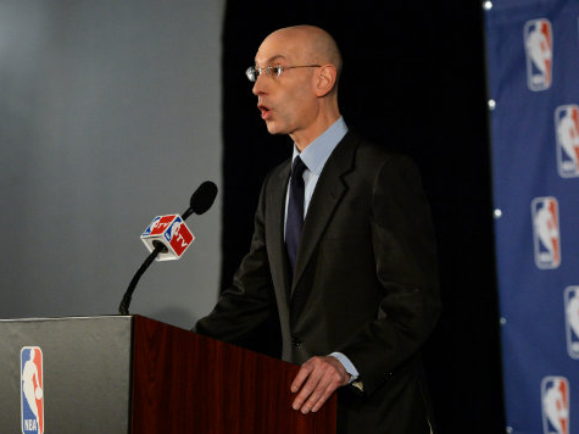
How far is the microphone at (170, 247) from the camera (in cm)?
384.9
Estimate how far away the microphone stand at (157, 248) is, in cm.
383.1
